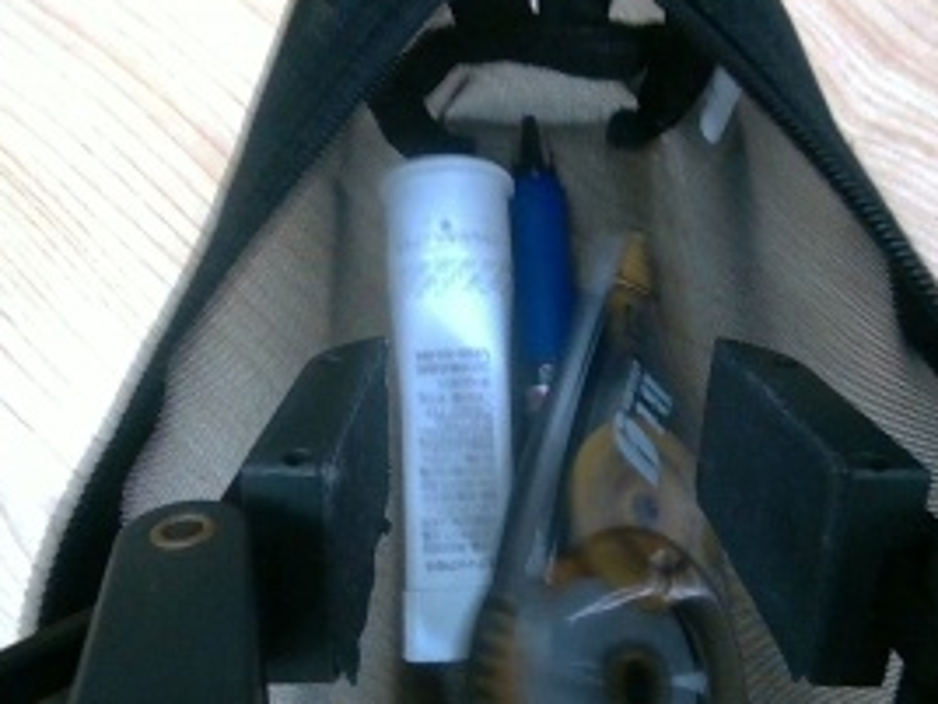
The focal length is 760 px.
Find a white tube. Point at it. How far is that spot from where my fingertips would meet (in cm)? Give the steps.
Where the fingertips would meet: pixel (531, 411), depth ≈ 11.2 cm
White tube: pixel (446, 383), depth ≈ 13.5 cm
Forward = object depth - fingertip depth = 13.5 - 11.2 = 2.3 cm
Right of the fingertips ≈ -1.3 cm
Down from the fingertips ≈ -0.4 cm
Total distance = √(forward² + right² + down²) = √(2.3² + (-1.3)² + (-0.4)²) = 2.7 cm
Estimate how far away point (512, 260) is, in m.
0.152
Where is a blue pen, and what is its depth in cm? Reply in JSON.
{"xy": [537, 264], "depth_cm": 15.1}
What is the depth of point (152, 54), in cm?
18.2
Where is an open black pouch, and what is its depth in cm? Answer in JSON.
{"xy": [260, 211], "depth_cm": 9.6}
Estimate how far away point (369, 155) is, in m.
0.161
